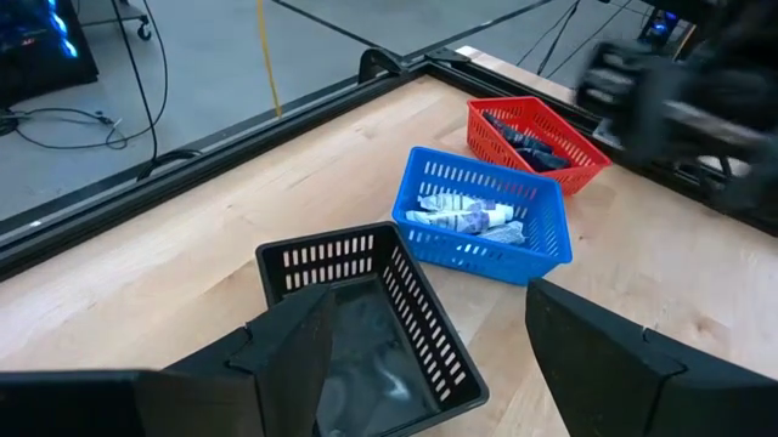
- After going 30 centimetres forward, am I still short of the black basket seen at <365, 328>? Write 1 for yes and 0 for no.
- 0
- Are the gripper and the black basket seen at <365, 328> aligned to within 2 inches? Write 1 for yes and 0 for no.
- 0
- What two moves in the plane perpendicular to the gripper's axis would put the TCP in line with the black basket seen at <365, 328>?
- 3.2 centimetres left, 12.9 centimetres down
